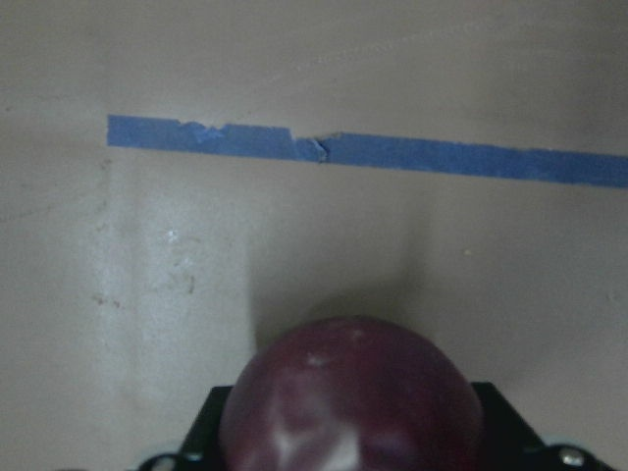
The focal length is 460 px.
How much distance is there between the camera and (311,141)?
145mm

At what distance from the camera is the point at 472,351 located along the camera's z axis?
15.7cm

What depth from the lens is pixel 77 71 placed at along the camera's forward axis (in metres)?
0.15

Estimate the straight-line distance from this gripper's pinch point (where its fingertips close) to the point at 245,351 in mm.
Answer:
40

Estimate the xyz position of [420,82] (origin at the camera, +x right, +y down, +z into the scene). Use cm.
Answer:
(3.2, -4.7, 14.0)

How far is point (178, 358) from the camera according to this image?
6.48 inches

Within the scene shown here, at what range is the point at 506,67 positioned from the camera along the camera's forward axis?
5.42 inches

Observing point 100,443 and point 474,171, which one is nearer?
point 474,171

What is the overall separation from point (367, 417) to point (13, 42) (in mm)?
157

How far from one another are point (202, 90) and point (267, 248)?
0.180 feet

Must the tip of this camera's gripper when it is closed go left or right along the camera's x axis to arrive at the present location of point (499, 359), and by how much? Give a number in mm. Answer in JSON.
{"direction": "right", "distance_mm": 51}

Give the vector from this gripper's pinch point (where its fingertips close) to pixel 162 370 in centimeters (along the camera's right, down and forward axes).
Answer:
(-6.8, -0.8, 0.6)

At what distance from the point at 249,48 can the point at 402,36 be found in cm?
4.7

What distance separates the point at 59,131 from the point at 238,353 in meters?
0.10

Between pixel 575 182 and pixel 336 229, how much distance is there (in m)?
0.08

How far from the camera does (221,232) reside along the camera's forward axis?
0.15m

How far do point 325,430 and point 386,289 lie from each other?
54 mm

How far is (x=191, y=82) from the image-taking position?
0.14 m

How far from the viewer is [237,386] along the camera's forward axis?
142mm

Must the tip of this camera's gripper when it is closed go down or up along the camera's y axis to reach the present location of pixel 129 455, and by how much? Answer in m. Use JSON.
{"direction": "down", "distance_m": 0.027}

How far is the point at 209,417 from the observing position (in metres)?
0.13

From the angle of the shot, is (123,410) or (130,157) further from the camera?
(123,410)

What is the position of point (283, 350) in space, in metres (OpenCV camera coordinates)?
(-0.010, 0.036, 0.142)

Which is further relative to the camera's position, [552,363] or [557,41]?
[552,363]

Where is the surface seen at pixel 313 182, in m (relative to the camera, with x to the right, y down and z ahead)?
(-0.001, -0.017, 0.148)
